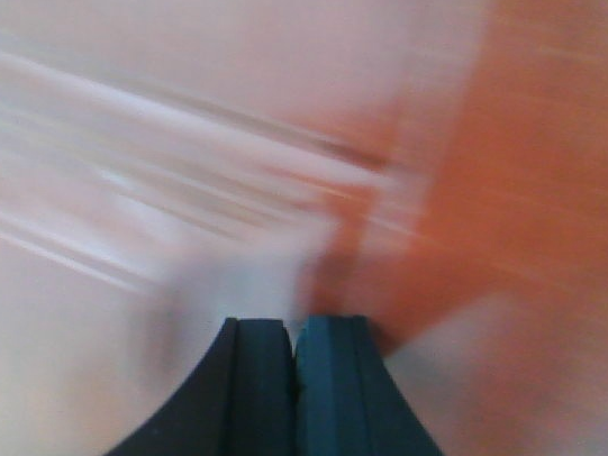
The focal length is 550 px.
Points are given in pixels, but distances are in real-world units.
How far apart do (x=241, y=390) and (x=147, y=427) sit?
0.64 inches

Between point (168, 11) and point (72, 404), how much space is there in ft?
0.343

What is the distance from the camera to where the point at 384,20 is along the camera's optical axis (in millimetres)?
94

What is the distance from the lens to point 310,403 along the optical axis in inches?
3.43

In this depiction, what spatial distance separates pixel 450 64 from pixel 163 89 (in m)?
0.056

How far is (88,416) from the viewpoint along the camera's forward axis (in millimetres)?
148

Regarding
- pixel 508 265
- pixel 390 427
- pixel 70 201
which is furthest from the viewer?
pixel 70 201

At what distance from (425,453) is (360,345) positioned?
0.092 feet

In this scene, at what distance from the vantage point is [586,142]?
0.295ft

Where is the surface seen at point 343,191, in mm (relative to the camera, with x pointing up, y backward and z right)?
(7, -107, 8)

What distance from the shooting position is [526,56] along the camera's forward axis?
88 millimetres

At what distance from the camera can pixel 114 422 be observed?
0.478ft

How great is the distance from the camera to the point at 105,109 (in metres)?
0.117

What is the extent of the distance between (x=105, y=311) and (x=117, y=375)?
1.8cm

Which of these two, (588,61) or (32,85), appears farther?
(32,85)

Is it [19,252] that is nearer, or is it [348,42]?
[348,42]

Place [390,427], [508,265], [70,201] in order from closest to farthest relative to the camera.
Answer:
[390,427] < [508,265] < [70,201]

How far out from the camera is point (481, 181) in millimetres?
97

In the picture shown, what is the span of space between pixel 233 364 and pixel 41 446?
0.096 meters

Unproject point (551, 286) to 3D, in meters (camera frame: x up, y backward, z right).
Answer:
(-0.010, -0.099, 0.044)

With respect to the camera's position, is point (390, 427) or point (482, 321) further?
point (482, 321)

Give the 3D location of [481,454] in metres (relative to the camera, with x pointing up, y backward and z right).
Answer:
(-0.046, -0.116, 0.036)

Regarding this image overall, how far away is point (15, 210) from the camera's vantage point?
0.433 ft
